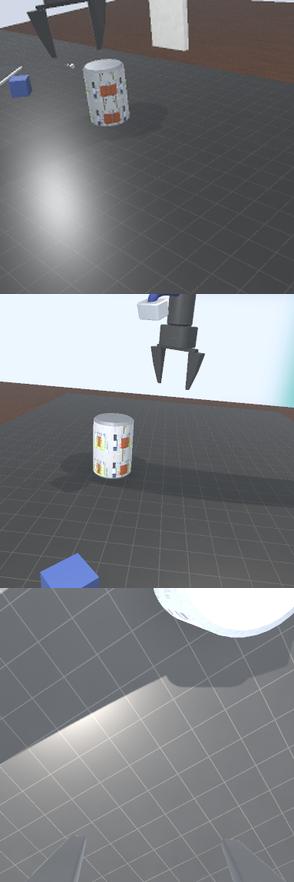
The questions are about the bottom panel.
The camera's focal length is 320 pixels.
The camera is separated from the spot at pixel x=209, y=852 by 36.8 centimeters.
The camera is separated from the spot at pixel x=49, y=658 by 27.0 centimeters.
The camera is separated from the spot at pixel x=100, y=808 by 33.4 centimeters.
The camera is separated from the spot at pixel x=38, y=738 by 29.8 centimeters.
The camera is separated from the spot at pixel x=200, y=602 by 16.0 centimeters.
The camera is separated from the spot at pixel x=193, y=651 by 27.9 centimeters.
